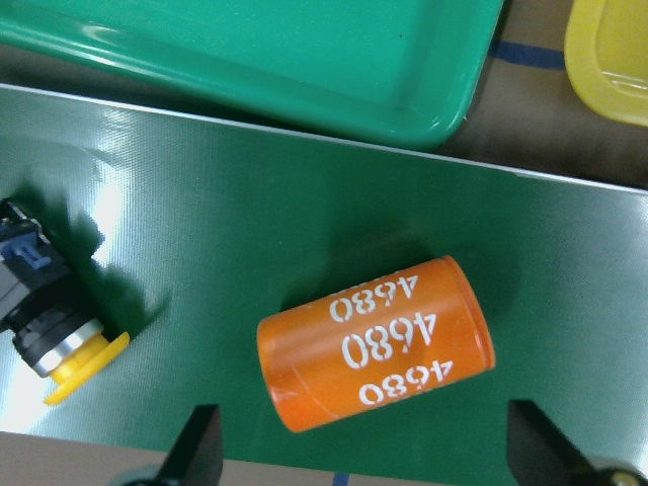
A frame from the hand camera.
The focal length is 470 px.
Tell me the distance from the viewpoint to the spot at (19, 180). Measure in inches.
7.4 inches
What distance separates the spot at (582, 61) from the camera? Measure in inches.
8.5 inches
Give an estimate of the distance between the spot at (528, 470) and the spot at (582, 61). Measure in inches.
7.1 inches
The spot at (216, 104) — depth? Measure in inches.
9.2 inches
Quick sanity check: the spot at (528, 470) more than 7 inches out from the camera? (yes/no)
no
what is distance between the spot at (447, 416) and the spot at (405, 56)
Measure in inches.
7.1 inches
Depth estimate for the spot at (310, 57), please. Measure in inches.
9.4 inches
